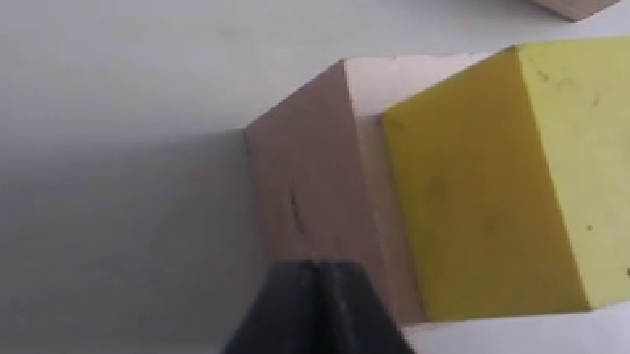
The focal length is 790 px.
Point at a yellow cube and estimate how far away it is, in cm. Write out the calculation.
Position in the image: (564, 178)
Endpoints: (529, 44), (598, 306)
Apparent span = √((598 - 529)² + (306 - 44)²) = 271 px
Physical span ≈ 5.8 cm
Depth = focal length · physical span / apparent span = 790 · 5.8 / 271 = 16.9 cm
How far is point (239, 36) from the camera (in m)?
0.31
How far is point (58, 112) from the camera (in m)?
0.27
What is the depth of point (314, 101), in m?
0.24
